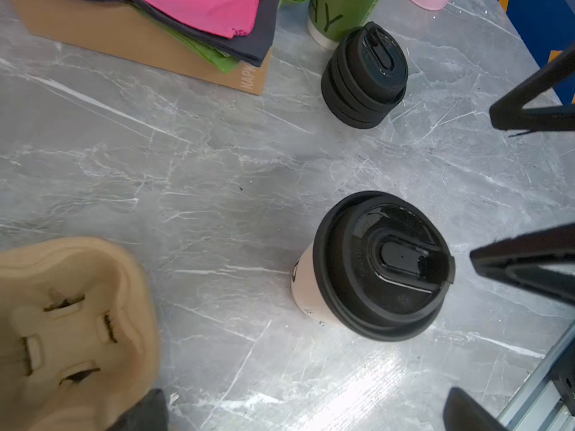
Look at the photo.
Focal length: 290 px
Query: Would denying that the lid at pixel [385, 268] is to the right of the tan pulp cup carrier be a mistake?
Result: yes
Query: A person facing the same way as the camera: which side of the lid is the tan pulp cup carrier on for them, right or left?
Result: left
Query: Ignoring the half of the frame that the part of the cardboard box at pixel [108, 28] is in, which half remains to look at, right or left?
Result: right
